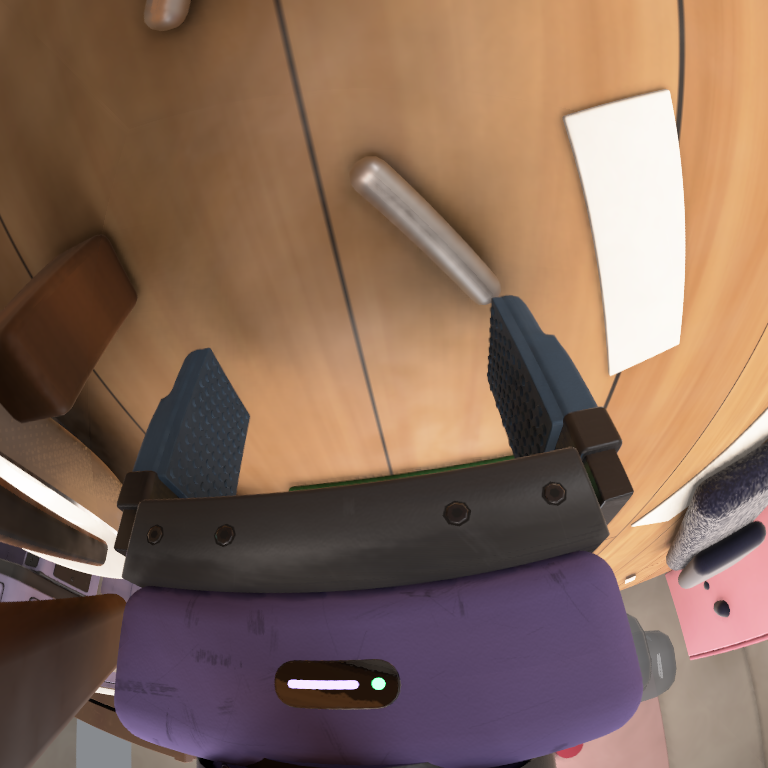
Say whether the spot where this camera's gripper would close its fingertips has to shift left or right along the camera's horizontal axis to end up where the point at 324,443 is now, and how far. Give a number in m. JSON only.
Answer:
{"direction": "left", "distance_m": 0.024}

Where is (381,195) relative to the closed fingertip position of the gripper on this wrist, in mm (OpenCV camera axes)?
(9, -49, -27)

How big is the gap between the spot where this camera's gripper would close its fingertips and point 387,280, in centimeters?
3.5

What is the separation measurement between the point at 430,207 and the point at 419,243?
0.013 m

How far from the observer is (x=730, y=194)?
0.106 meters

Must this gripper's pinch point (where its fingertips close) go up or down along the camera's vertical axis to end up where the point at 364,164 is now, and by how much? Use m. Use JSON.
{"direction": "up", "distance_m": 0.057}

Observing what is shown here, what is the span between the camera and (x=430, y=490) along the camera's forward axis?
65 millimetres

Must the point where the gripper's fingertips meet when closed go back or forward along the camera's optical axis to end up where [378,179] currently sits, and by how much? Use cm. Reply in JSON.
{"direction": "back", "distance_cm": 3.1}

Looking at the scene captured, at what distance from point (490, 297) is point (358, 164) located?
0.218ft

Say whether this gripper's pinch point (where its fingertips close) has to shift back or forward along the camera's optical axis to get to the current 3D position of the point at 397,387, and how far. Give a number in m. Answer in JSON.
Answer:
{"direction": "forward", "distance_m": 0.050}

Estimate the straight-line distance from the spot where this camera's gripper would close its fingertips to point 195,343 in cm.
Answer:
7.7

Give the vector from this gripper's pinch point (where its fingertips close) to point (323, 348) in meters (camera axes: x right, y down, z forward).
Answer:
(-0.016, -0.008, 0.030)

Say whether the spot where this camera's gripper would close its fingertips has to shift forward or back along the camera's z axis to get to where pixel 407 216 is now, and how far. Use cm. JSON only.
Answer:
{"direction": "back", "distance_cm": 2.2}

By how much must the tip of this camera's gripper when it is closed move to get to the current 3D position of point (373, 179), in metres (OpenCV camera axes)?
(0.007, -0.052, -0.031)

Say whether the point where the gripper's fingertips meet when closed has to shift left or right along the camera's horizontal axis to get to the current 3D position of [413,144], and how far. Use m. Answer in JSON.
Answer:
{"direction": "right", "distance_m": 0.019}

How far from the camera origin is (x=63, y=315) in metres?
0.086

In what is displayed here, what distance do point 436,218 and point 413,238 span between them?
1.0 cm

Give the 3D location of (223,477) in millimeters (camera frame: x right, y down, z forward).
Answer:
(-53, 31, 114)

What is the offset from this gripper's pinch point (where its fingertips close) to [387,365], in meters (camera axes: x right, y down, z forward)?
(0.012, -0.001, 0.040)

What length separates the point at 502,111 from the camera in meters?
0.094
